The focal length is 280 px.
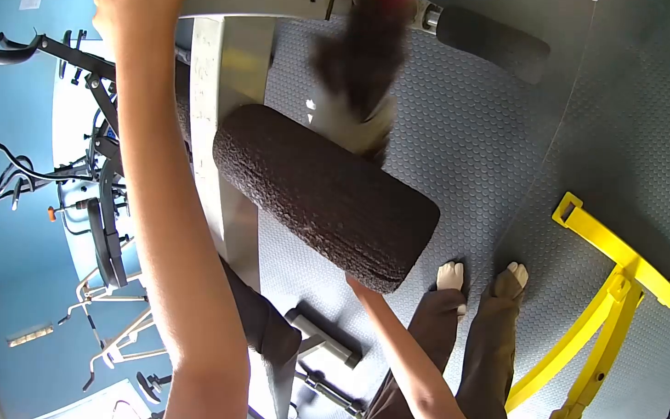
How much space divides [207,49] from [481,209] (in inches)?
31.06

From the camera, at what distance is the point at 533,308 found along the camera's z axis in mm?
717

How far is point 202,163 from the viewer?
0.779 feet

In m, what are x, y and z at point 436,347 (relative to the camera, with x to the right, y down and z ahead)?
(0.280, 0.408, 0.712)

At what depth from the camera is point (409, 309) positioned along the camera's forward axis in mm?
966

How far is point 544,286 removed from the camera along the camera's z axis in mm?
686

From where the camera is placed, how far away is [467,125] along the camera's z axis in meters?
0.712

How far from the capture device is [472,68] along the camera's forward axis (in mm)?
659

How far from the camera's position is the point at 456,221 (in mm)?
794

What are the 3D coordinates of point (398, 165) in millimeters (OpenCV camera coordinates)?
(195, -133, 852)

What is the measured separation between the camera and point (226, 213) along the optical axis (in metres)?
0.260

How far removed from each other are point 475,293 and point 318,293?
664 mm

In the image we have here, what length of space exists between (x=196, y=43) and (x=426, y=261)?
866 millimetres

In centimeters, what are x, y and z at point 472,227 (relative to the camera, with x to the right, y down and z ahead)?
(40.6, 6.1, 77.3)

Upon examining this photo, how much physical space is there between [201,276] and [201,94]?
0.451 ft

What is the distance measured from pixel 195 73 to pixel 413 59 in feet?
2.428

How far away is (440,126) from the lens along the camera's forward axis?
2.496 feet
